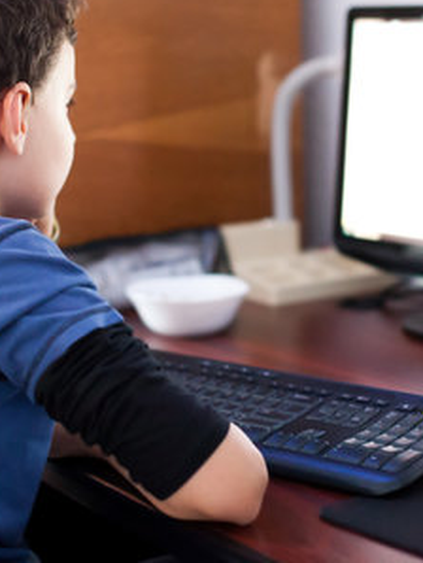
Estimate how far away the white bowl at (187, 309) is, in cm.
129.6
